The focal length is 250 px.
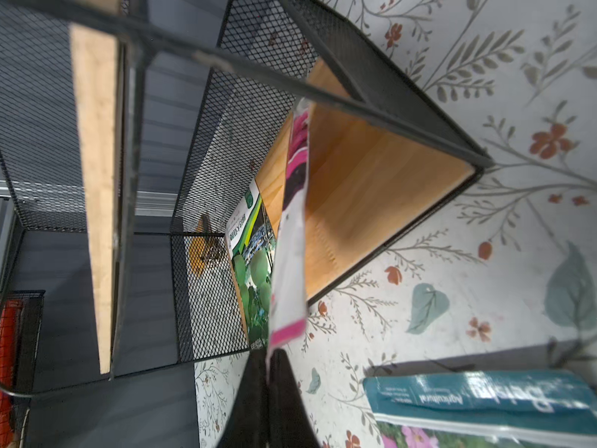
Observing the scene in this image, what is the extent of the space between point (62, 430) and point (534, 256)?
2.269ft

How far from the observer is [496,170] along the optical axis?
0.455 feet

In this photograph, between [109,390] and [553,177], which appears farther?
[109,390]

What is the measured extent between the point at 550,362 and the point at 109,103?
19.3 cm

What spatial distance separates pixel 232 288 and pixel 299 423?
346 millimetres

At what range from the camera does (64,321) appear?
0.473 meters

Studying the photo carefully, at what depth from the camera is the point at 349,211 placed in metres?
0.195

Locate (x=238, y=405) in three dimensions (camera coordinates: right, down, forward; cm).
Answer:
(-1.5, 4.2, 6.2)

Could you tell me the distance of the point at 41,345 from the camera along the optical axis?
1.433ft

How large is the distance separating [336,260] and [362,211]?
0.041m

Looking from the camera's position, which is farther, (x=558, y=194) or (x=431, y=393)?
(x=431, y=393)

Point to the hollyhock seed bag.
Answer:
[291,239]

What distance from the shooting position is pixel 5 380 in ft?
1.009

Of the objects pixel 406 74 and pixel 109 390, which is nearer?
pixel 406 74

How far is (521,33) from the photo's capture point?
0.131 metres

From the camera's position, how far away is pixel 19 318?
13.44 inches

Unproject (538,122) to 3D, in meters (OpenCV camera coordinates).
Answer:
(0.108, -0.043, 0.127)

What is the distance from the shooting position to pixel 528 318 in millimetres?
128
